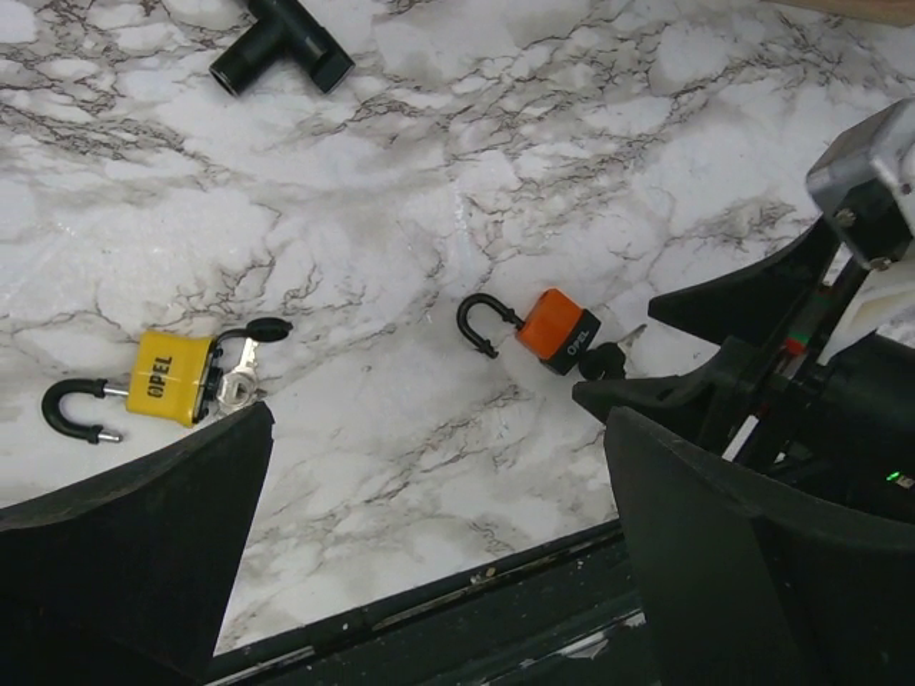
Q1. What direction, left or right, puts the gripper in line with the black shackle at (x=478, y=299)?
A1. Easy: right.

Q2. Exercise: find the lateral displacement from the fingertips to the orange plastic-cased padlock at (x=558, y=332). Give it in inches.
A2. My estimate is 2.8 in to the right.

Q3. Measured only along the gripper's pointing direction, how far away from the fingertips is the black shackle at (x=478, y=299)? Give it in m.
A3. It's 0.178 m.

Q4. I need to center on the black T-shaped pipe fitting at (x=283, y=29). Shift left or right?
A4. Left, no doubt.

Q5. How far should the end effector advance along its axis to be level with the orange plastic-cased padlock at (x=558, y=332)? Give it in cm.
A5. 16.4 cm forward.

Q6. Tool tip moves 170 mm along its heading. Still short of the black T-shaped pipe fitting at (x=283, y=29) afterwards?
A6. Yes.

